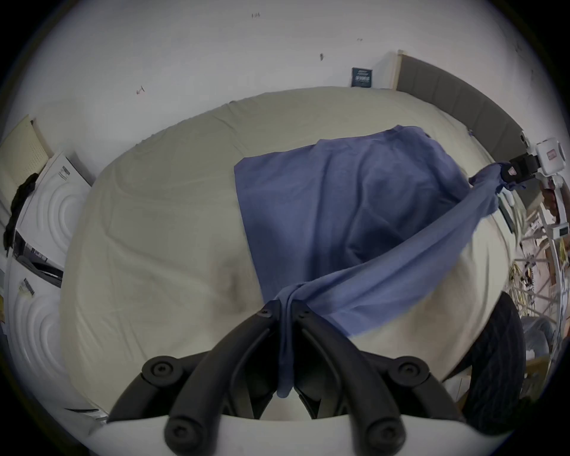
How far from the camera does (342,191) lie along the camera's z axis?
0.943ft

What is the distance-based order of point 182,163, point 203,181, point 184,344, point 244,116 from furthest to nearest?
point 244,116, point 182,163, point 203,181, point 184,344

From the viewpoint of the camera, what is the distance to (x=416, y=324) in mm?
169

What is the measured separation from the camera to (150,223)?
0.29 m

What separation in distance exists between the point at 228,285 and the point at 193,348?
0.11 meters

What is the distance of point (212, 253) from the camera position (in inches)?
9.77

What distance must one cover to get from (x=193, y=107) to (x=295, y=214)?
2.865 ft

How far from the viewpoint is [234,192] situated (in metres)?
0.31

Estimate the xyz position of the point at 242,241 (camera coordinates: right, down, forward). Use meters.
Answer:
(-0.066, 0.020, 0.255)

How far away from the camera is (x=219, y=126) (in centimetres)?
48.7

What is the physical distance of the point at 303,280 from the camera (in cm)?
21.5

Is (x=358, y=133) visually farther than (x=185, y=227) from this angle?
Yes

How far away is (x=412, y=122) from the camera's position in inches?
17.67

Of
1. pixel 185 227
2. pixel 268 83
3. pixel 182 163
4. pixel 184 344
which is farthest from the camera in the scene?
pixel 268 83

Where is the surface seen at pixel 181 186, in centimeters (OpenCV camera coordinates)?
(-24.0, -9.8, 33.5)

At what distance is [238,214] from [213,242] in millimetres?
64

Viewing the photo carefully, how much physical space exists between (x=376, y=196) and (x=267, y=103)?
596mm

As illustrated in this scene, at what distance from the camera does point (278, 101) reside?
1.868ft

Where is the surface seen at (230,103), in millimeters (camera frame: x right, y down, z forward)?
(-264, -601, 638)

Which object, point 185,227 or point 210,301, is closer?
point 210,301

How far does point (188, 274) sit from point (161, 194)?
233 millimetres

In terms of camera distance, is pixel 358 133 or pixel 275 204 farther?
pixel 358 133

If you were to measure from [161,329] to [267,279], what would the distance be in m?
0.20
